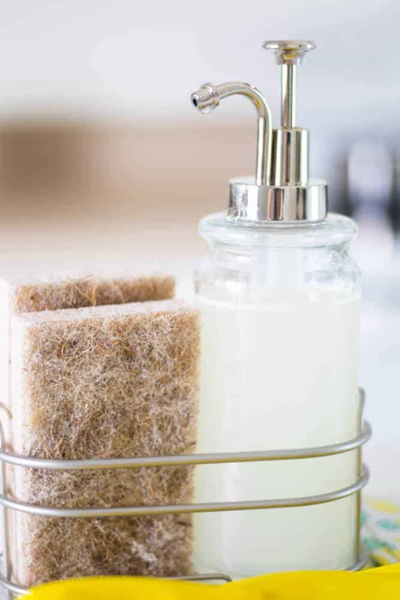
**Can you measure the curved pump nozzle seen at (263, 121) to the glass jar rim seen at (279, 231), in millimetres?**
46

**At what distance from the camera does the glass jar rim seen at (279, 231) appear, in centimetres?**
47.0

